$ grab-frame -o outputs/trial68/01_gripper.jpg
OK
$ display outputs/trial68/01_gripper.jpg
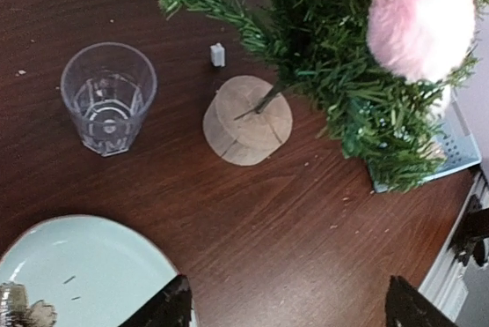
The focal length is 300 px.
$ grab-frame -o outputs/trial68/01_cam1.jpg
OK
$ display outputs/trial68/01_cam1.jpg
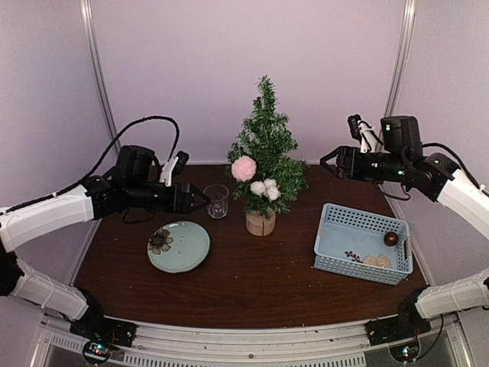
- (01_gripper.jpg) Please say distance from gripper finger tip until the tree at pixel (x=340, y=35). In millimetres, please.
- From the end effector fingertips to the tree at pixel (x=340, y=35) it is 156 mm.
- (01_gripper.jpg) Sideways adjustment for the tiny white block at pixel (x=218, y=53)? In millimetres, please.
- The side offset from the fingertips to the tiny white block at pixel (x=218, y=53) works out to 93 mm left.
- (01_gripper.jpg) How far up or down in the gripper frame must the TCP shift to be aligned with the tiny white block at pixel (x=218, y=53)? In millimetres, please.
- The up/down move of the end effector in its own frame that lines it up with the tiny white block at pixel (x=218, y=53) is 37 mm up.
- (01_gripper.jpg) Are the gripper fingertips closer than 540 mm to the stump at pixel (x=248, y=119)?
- Yes
